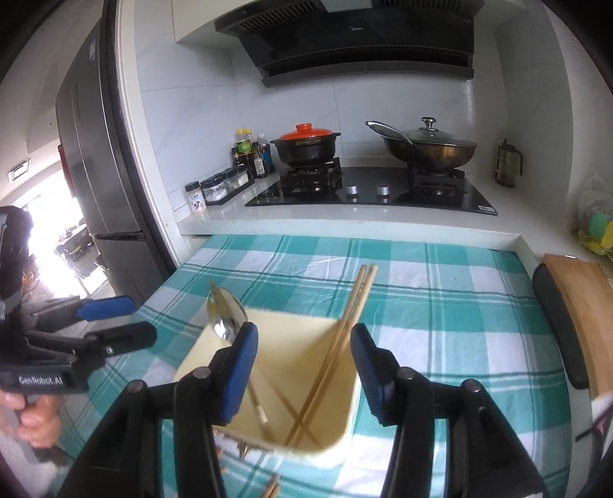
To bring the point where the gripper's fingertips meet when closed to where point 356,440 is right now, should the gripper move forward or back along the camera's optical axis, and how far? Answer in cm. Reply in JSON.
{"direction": "forward", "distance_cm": 8.3}

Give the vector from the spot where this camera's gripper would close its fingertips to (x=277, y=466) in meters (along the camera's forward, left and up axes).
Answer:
(0.067, 0.030, -0.196)

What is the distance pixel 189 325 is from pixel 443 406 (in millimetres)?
447

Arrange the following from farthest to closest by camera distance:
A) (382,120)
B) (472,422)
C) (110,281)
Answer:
(110,281) > (382,120) > (472,422)

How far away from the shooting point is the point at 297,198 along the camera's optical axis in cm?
69.9

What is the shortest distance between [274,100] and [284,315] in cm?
107.5

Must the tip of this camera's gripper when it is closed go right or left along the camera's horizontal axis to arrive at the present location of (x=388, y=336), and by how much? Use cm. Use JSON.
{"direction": "right", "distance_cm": 12.8}

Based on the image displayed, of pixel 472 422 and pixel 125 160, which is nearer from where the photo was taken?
pixel 472 422

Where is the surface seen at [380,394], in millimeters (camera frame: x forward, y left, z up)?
(69, -27, -44)

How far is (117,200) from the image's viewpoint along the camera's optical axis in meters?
0.730

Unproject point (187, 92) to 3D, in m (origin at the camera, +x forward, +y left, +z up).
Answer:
(0.653, 0.448, 0.671)

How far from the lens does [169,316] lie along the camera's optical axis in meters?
0.438

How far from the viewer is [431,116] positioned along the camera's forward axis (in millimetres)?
730

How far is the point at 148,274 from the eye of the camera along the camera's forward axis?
958mm

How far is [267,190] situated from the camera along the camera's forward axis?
2.641 ft

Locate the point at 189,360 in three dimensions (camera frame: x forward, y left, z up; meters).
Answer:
(0.202, 0.113, -0.095)

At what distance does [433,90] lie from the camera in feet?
2.159

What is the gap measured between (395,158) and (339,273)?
28.80 inches

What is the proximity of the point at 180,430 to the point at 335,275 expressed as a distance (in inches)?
17.00

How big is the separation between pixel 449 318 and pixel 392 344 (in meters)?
0.113

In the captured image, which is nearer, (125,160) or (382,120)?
(125,160)

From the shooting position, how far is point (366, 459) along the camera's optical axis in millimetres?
189

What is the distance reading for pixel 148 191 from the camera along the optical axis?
2.035ft

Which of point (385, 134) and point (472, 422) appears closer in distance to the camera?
point (472, 422)

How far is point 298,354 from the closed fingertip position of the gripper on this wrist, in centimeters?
12.0

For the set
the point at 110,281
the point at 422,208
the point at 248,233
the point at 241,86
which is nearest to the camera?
the point at 422,208

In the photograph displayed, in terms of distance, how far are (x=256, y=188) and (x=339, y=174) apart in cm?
33.1
